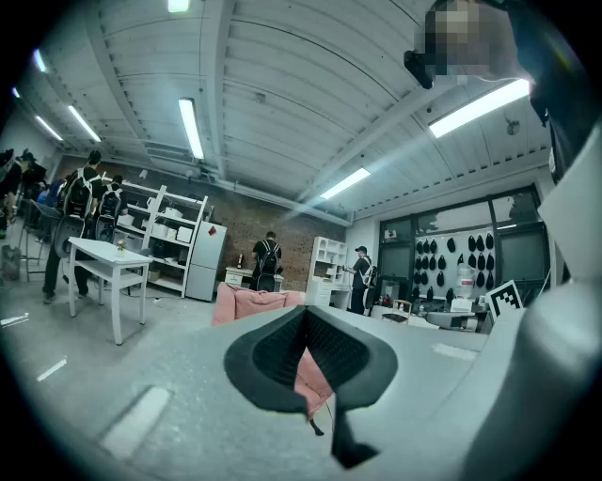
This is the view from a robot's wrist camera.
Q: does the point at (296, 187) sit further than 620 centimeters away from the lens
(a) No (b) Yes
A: a
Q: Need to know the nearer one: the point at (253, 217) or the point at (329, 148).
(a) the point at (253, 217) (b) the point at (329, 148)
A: b
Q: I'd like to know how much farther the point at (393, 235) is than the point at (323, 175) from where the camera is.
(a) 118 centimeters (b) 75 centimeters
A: b
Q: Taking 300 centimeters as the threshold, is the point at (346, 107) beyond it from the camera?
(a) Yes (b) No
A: b
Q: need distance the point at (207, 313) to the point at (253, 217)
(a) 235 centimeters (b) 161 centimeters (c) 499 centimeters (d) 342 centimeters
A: a
